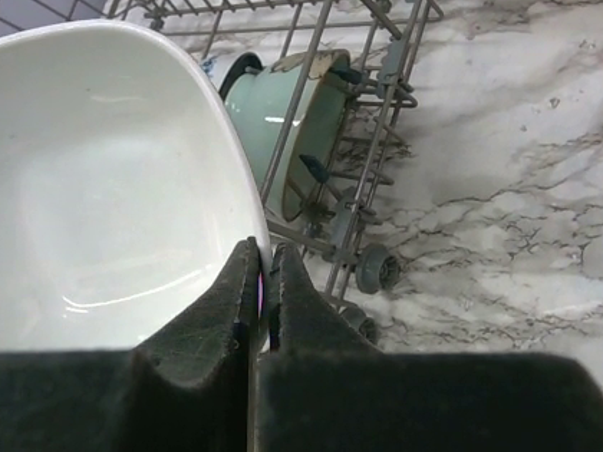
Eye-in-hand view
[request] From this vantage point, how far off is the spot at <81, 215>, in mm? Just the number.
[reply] 183
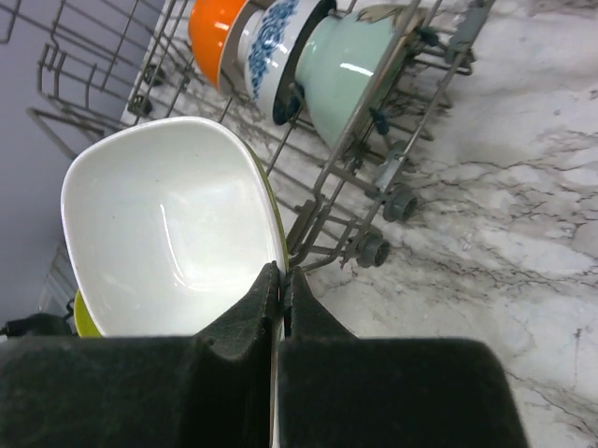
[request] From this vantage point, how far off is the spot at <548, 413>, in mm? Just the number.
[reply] 259
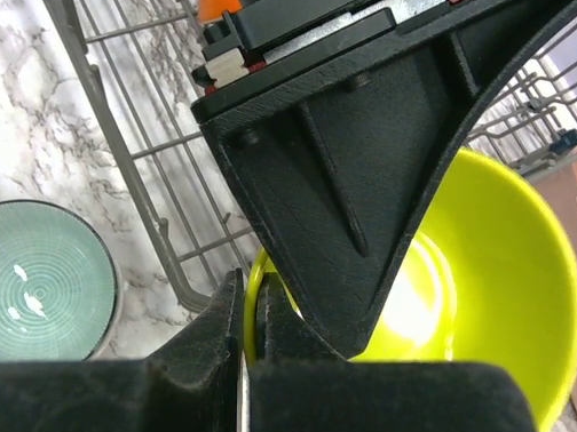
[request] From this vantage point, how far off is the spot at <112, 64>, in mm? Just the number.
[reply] 394
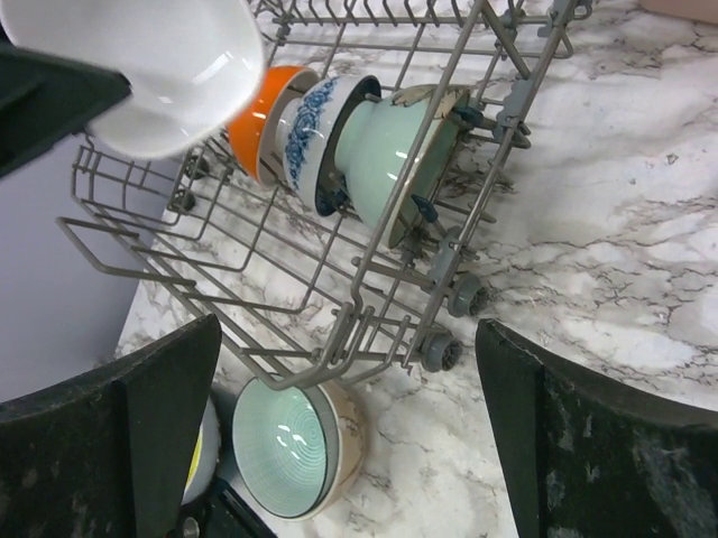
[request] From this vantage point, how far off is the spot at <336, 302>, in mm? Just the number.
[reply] 438
